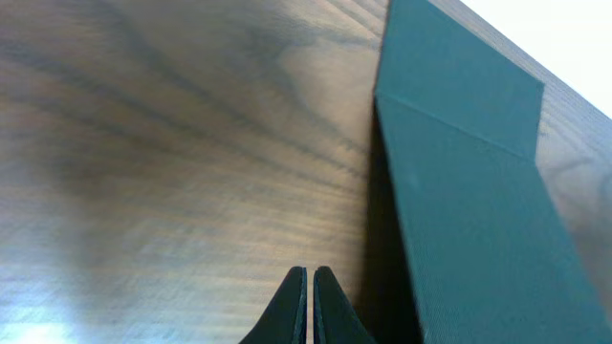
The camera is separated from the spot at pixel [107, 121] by 12.3 centimetres.
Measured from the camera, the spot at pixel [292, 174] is 16.5 centimetres away.
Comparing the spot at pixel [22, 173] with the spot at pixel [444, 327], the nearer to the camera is the spot at pixel [22, 173].
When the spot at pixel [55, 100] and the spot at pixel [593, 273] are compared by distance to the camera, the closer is the spot at pixel [55, 100].
